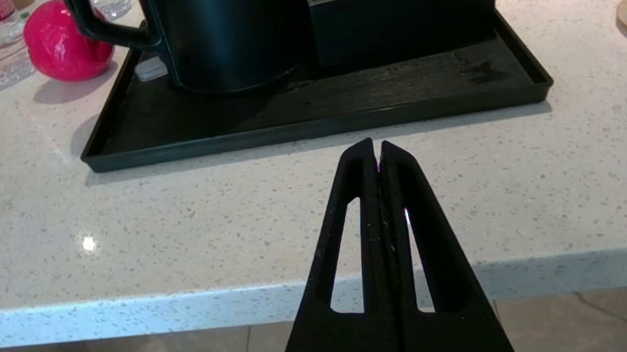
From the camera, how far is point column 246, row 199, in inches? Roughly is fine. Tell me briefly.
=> Point column 246, row 199 lies at roughly 14 in from the camera.
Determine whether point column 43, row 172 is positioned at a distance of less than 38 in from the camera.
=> yep
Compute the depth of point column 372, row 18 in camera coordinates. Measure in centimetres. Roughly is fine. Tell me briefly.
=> Point column 372, row 18 has a depth from the camera of 43 cm.
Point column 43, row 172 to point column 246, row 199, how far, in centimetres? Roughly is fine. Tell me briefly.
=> A string stretched from point column 43, row 172 to point column 246, row 199 would measure 18 cm.
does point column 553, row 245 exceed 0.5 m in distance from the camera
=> nope
